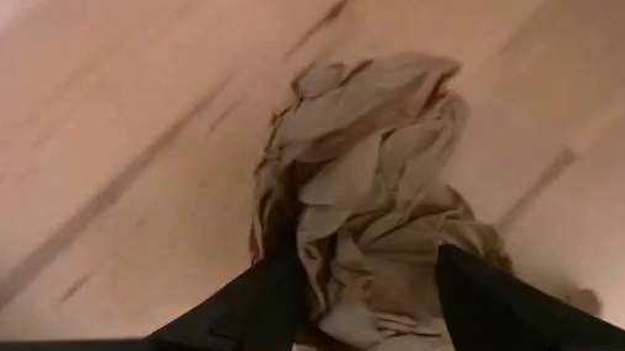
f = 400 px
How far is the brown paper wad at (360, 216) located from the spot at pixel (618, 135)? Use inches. ~3.5 inches
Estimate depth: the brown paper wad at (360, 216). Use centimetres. ~10.9 centimetres
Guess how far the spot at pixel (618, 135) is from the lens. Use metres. ~0.122 metres
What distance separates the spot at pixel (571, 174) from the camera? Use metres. ~0.123 metres
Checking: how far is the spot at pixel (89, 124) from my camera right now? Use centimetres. ~10.9 centimetres
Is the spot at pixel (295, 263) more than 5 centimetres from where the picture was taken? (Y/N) Y
